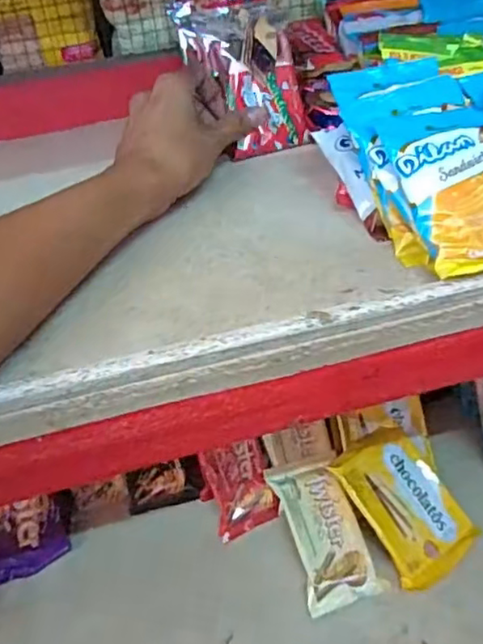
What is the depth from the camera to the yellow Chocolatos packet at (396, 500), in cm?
59.8
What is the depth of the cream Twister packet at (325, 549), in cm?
60.0
